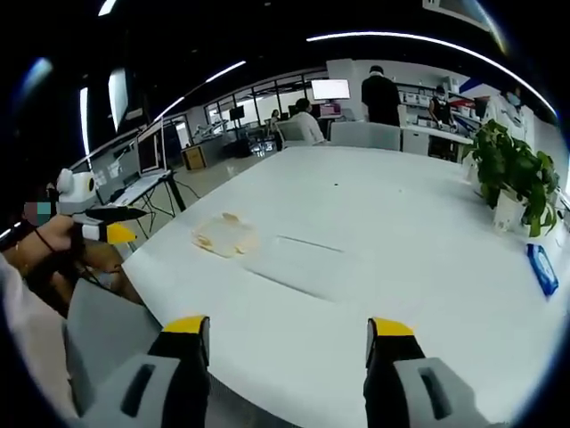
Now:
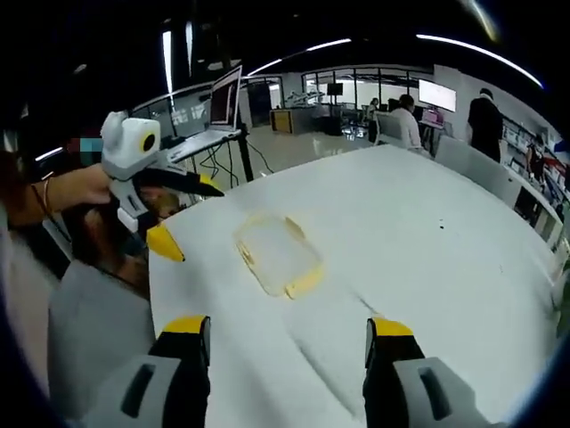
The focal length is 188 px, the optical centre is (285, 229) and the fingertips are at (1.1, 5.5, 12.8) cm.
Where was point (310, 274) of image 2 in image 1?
[250, 237]
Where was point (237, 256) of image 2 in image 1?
[197, 247]
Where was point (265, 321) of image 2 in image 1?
[230, 270]
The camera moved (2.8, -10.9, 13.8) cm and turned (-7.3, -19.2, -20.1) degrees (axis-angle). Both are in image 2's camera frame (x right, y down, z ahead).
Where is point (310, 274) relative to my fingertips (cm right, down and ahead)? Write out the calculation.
In image 1: (250, 237)
Lens distortion: small
Corrected for the turn = (250, 237) rotated by (7.3, 19.2, 20.1) degrees = (316, 212)
Shift in y = 212 - 274 = -62 px
Pixels from centre = 212 - 229 = -17 px
Depth = (focal length * move down - pixels from centre * move ahead) / shift = (188 * (-10.9) - (-17) * 13.8) / (-62) = (-2049.2 - (-234.6)) / (-62) = -1814.6 / (-62) = 29.3 cm
Right of the camera: about 4.0 cm
Down from the camera: about 7.2 cm
Offset = (right, down, depth) - fingertips = (4.0, 7.2, 29.3) - (1.1, 5.5, 12.8) = (2.9, 1.7, 16.5) cm
Is that point where the fingertips would close? no
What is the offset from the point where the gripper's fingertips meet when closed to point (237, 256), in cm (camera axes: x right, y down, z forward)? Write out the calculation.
In image 1: (197, 247)
Lens distortion: small
Corrected for the turn = (197, 247) rotated by (7.3, 19.2, 20.1) degrees = (268, 205)
Shift in y = 205 - 256 = -51 px
Pixels from centre = 205 - 229 = -24 px
Depth = (focal length * move down - pixels from centre * move ahead) / shift = (188 * (-10.9) - (-24) * 13.8) / (-51) = (-2049.2 - (-331.2)) / (-51) = -1718 / (-51) = 33.7 cm
Right of the camera: about -9.0 cm
Down from the camera: about 5.0 cm
Offset = (right, down, depth) - fingertips = (-9.0, 5.0, 33.7) - (1.1, 5.5, 12.8) = (-10.1, -0.5, 20.9) cm
Is that point where the fingertips would close? no
